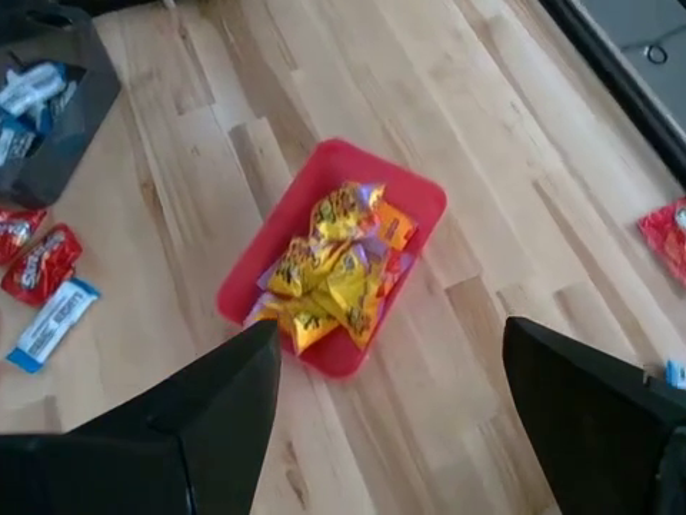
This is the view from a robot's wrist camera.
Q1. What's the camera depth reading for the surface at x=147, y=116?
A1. about 50.8 cm

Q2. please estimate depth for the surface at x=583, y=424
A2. about 7.4 cm

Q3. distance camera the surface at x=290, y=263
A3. about 40.3 cm

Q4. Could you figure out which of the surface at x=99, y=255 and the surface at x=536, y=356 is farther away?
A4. the surface at x=99, y=255

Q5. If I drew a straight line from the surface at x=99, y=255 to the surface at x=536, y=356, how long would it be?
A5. about 45.5 cm

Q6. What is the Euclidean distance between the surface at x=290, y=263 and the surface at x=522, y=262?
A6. about 21.9 cm

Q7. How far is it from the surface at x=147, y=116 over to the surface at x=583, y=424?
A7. about 53.4 cm

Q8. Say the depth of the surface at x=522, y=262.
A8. about 43.8 cm

